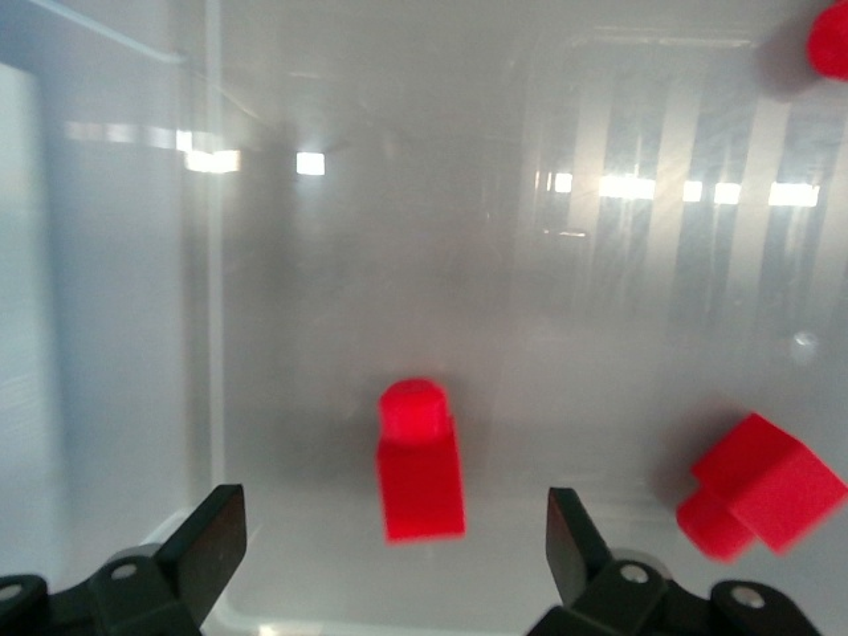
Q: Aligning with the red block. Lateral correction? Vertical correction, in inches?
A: right: 0.3 in, then up: 0.4 in
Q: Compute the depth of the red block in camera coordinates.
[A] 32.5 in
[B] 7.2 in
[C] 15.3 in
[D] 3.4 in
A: B
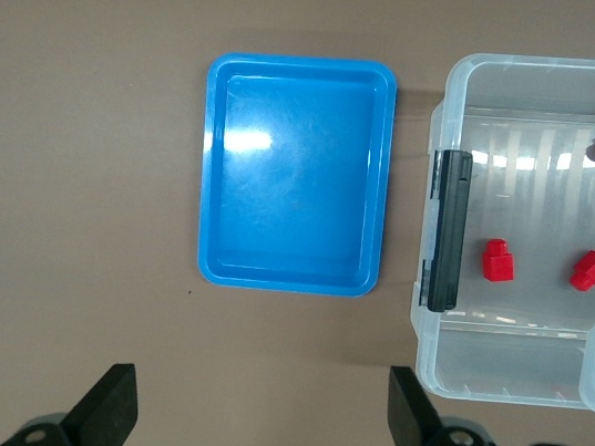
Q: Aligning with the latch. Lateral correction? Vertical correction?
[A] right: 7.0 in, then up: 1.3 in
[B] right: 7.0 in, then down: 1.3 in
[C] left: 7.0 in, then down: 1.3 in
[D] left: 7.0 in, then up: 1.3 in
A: A
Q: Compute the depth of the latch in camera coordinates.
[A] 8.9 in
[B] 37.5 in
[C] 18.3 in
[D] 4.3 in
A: C
